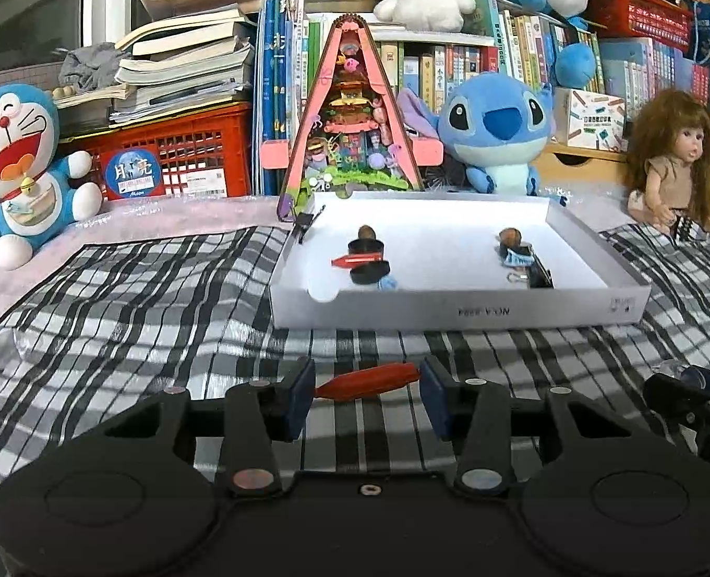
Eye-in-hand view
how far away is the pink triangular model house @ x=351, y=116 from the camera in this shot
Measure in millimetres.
About 427 mm.

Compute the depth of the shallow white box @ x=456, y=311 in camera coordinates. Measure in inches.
About 10.3 in.

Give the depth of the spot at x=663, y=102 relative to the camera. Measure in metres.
About 0.398 m.

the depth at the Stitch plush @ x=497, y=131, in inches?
About 16.2 in.

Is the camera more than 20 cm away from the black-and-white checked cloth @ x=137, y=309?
Yes.

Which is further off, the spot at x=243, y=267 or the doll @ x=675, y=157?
The doll @ x=675, y=157.

